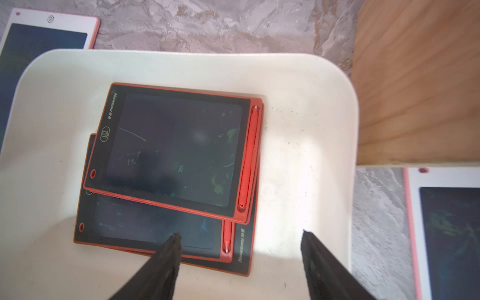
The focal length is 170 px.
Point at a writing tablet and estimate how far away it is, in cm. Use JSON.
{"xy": [175, 152], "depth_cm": 22.7}
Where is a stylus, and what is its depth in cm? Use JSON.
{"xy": [252, 128], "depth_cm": 21.5}
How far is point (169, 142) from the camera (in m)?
0.230
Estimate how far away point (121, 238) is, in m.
0.226
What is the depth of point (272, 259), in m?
0.208
